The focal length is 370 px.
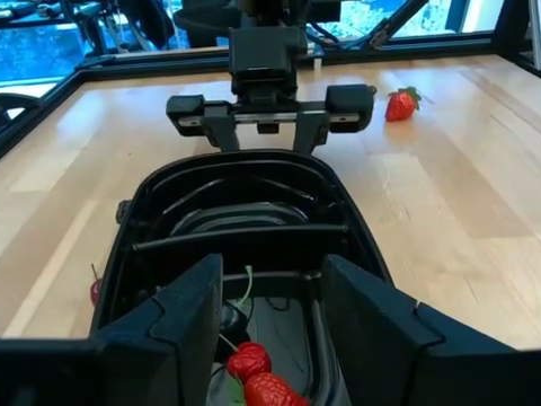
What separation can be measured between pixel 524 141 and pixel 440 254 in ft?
0.713

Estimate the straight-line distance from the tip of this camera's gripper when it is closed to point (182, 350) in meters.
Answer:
0.055

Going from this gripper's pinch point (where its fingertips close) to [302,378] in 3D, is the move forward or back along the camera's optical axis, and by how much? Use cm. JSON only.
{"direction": "forward", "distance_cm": 8.6}

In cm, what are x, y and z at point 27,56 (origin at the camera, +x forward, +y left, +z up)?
(271.0, 190.8, 114.9)

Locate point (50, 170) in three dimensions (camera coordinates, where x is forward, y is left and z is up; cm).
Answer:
(38.3, 24.3, 3.6)

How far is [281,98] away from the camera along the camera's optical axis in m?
0.326

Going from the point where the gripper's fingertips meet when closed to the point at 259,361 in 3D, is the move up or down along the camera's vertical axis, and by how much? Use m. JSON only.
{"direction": "down", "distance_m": 0.060}

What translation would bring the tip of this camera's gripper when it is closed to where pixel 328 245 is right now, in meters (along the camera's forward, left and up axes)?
(0.137, -0.037, -0.008)

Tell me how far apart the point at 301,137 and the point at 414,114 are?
0.677 feet

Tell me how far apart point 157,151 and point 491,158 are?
0.350m

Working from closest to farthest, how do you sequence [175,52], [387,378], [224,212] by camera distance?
[387,378] < [224,212] < [175,52]

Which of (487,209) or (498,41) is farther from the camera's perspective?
(498,41)

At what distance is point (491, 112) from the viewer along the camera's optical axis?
18.26 inches

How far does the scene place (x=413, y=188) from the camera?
1.111 ft

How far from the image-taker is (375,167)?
370mm

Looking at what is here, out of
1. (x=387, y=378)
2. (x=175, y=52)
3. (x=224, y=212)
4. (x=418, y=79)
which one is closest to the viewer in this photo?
(x=387, y=378)

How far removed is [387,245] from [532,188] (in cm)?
15.5

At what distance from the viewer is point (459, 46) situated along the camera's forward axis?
2.083ft

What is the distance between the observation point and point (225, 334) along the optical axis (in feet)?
0.686

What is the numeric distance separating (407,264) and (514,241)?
86 millimetres

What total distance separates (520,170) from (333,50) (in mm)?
372

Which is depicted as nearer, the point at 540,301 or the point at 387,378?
the point at 387,378

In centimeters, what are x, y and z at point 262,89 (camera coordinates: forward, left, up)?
(31.4, 0.8, 9.7)

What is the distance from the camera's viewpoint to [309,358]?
0.676 ft

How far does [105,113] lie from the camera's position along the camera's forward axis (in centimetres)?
50.7

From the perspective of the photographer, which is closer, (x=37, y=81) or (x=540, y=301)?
(x=540, y=301)

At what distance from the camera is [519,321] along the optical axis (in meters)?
0.227
